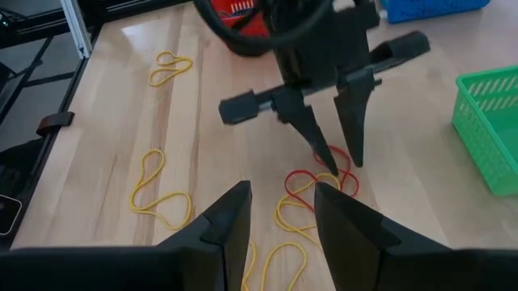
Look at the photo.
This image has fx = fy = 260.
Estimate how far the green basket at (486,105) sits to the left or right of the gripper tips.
Right 22.1 centimeters
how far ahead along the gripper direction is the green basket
16.7 centimeters
